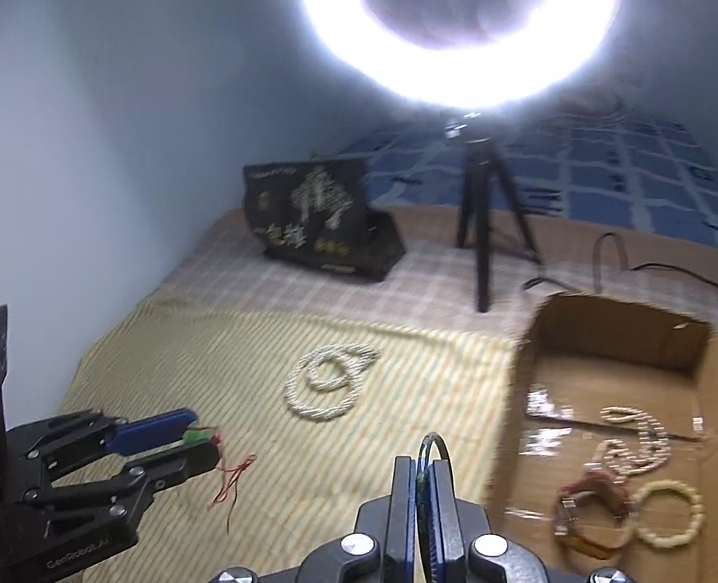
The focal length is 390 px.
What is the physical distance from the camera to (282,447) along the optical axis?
320 mm

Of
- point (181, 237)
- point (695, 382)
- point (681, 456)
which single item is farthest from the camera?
point (181, 237)

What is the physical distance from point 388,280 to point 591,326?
0.247 meters

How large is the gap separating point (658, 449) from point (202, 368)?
470mm

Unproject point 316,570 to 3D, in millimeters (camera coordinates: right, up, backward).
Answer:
(-11, -55, -64)

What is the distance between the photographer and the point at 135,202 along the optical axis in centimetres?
58.8

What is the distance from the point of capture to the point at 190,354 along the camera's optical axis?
1.494 feet

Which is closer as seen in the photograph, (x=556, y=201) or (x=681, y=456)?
(x=681, y=456)

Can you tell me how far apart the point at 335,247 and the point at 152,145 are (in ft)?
1.381

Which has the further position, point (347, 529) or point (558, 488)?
point (347, 529)

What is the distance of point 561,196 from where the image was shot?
1.959 ft

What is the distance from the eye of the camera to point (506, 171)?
1.244 ft

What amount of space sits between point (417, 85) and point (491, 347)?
10.22 inches

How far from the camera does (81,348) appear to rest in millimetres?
519

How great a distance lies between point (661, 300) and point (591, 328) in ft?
0.476

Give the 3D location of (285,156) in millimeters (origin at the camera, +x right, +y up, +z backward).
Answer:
(-181, 329, -895)

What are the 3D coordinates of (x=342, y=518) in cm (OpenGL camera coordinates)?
(-1.6, -16.6, -25.4)

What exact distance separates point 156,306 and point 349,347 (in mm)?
365

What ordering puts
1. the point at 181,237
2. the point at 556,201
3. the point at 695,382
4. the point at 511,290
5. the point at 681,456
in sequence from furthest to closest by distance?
the point at 181,237
the point at 556,201
the point at 511,290
the point at 695,382
the point at 681,456

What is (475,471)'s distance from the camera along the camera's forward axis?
256 millimetres

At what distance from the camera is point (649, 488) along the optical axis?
0.631ft

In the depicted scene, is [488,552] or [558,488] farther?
[558,488]

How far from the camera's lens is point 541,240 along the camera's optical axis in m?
0.473
